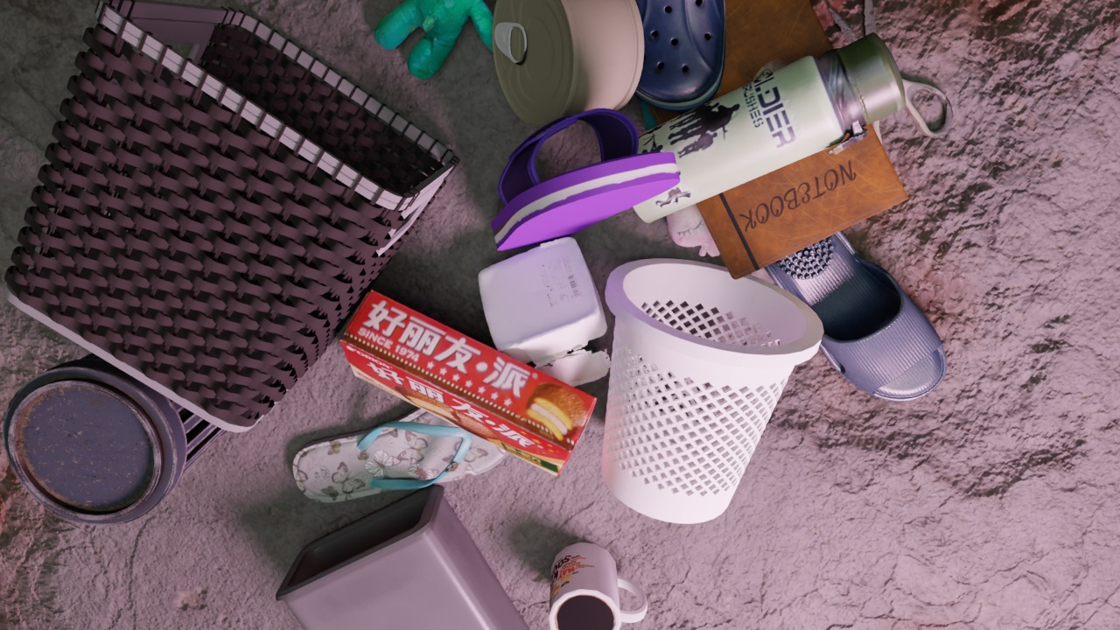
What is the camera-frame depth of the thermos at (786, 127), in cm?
67.2
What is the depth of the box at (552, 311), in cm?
80.5
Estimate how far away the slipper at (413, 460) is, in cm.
85.1
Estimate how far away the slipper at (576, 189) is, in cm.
67.2
